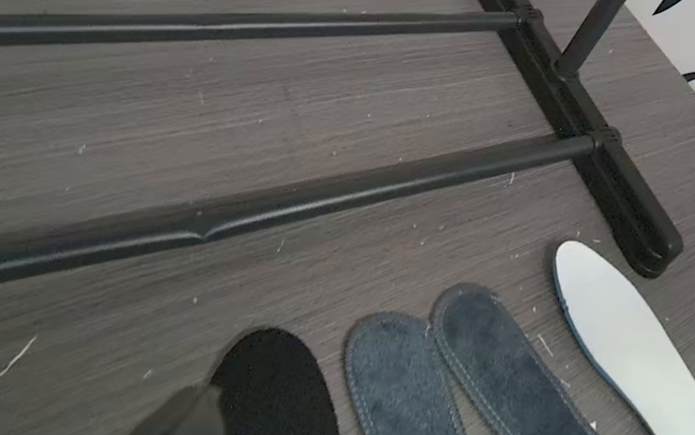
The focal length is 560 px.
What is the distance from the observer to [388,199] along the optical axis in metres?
0.42

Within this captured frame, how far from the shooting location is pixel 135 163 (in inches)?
16.19

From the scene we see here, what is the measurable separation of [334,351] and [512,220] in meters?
0.17

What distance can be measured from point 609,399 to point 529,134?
0.22m

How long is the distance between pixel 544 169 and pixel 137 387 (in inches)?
13.32

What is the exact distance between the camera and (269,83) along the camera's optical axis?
1.535 feet

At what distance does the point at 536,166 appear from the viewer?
46.1 cm

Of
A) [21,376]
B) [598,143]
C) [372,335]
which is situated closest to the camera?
[21,376]

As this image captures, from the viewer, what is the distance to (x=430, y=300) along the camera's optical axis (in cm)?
40.5

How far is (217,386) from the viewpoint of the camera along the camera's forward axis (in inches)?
13.88

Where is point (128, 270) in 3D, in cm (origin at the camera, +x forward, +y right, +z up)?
(37.8, -12.2, -2.5)

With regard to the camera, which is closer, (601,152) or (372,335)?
(372,335)

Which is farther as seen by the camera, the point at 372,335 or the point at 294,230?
the point at 294,230

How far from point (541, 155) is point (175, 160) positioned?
0.28m

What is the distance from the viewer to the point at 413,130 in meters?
0.48

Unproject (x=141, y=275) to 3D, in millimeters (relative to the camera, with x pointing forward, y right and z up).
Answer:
(378, -115, -27)

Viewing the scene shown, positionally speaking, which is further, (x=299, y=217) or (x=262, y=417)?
(x=299, y=217)

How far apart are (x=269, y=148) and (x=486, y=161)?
0.17 m

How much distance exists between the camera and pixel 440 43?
21.40 inches

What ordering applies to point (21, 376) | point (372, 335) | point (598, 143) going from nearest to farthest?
point (21, 376), point (372, 335), point (598, 143)

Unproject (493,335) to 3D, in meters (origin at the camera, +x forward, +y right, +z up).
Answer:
(0.395, 0.104, -0.075)

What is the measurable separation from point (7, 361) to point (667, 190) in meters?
0.52

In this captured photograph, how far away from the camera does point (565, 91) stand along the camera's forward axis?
19.64 inches
